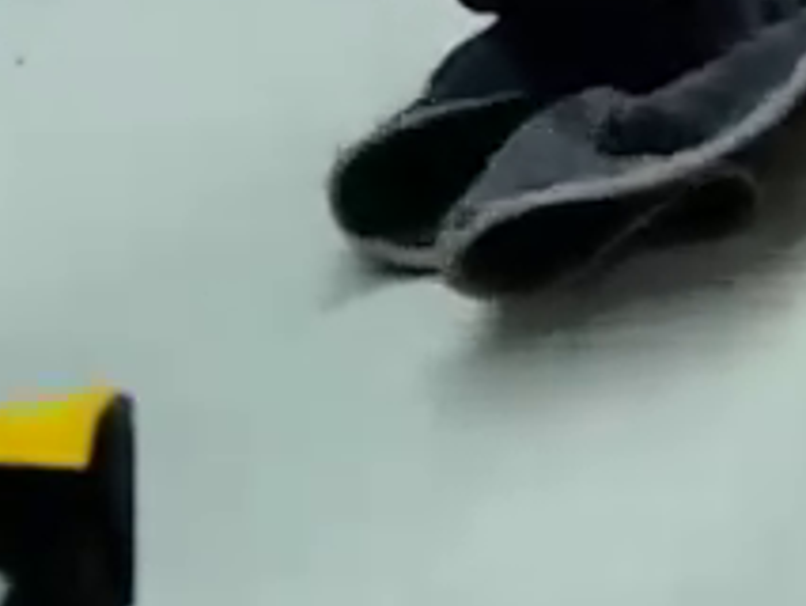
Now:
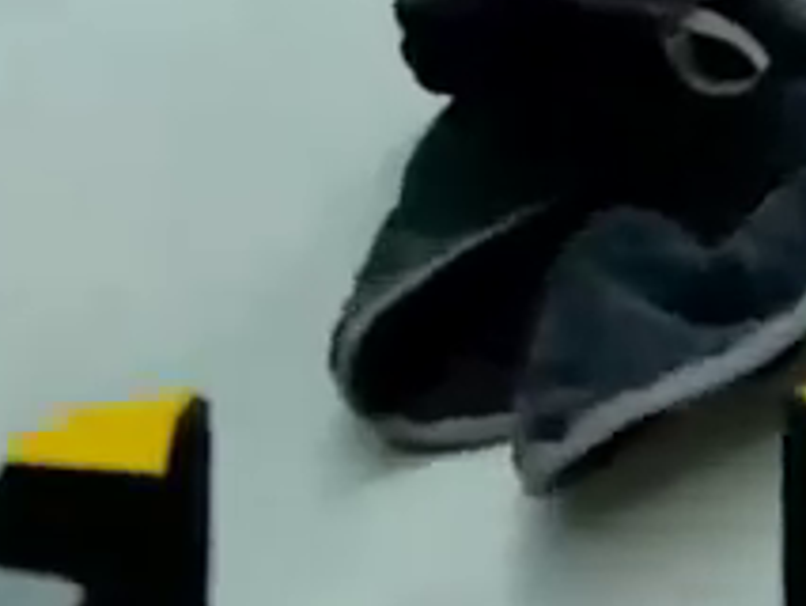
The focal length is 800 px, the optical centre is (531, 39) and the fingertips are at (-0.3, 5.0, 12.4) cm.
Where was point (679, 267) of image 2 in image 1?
[613, 114]
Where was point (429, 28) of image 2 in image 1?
out of view
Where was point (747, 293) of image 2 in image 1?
[660, 133]
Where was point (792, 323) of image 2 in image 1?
[695, 157]
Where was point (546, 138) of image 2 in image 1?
[552, 40]
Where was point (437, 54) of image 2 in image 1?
out of view
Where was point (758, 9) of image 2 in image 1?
out of view
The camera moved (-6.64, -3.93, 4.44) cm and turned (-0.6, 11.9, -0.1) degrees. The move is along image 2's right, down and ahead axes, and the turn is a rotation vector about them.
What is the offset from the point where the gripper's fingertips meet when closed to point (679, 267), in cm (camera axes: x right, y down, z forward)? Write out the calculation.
In image 1: (613, 114)
Lens distortion: small
With the camera's turn undone = (613, 114) rotated by (0.6, -11.9, 0.1) degrees = (446, 106)
Parallax in x = 446 − 679 = -233 px
Pixels from centre = 446 − 531 = -85 px
Depth = (focal length × move right − pixels from centre × move ahead) ÷ parallax = (800 × (-6.64) − (-85) × 4.44) ÷ (-233) = (-5312 − (-377.4)) ÷ (-233) = -4934.6 ÷ (-233) = 21.2 cm
Right of the camera ≈ 4.1 cm
Down from the camera ≈ 6.3 cm
From the fingertips = (right, down, depth) − fingertips = (4.1, 6.3, 21.2) − (-0.3, 5.0, 12.4) = (4.4, 1.3, 8.8) cm
Between the fingers? no
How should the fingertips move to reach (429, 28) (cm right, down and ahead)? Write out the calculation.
In image 1: out of view, so can't triangulate
Depth ≈ 30.3 cm
Right of the camera = (x − centre x) × depth ÷ focal length = (429 − 531) × 30.3 ÷ 800 = -3.9 cm
Down from the camera = (y − centre y) × depth ÷ focal length = (28 − 39) × 30.3 ÷ 800 = -0.4 cm
From the fingertips = (right, down, depth) − fingertips = (-3.9, -0.4, 30.3) − (-0.3, 5.0, 12.4) = (-3.6, -5.4, 17.9) cm
Between the fingers? no
